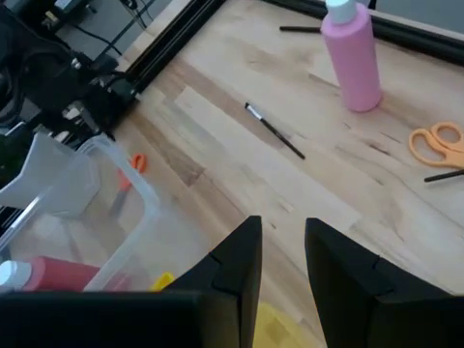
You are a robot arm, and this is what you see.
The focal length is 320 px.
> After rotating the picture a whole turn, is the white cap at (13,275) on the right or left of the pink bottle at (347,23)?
Left.
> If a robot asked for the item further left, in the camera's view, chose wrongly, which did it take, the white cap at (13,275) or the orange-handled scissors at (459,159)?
The orange-handled scissors.
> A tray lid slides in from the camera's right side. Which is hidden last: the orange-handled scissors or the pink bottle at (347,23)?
The pink bottle.
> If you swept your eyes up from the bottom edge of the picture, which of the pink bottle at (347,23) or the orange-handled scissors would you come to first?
The orange-handled scissors.
